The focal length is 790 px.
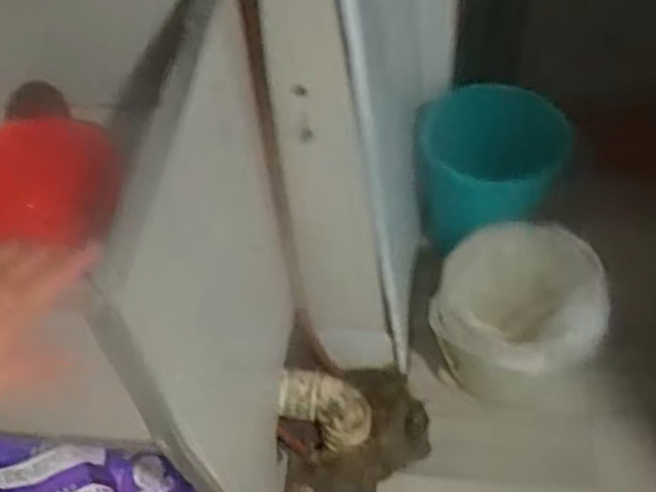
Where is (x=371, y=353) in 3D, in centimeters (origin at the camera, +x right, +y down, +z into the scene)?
(7.4, 18.5, 133.9)

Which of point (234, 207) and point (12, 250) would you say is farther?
point (234, 207)

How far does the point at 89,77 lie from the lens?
0.91 m

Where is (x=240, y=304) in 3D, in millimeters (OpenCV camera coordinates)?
(-123, 83, 1119)

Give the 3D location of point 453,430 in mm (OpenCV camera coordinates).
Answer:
(213, 312, 1309)

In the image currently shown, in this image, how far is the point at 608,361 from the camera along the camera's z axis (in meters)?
1.35

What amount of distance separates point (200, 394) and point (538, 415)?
56.8cm

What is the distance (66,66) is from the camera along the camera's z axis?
35.60 inches

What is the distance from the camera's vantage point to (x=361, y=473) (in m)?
1.26

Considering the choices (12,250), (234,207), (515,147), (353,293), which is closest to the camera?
(12,250)

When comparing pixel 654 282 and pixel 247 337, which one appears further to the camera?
pixel 654 282

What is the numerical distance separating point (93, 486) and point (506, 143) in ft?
3.15

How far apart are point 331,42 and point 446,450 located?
716 mm

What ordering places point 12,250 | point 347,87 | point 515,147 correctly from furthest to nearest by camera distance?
point 515,147 > point 347,87 > point 12,250

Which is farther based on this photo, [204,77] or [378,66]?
[378,66]

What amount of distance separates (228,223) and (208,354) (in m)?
0.21

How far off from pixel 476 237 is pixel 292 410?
1.478 ft

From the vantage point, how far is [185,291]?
3.678ft

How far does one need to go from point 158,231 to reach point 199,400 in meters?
0.26

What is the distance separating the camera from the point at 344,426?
4.017 feet

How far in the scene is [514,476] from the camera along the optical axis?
1244mm

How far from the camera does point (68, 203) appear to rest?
2.630ft

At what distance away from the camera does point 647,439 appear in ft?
4.20
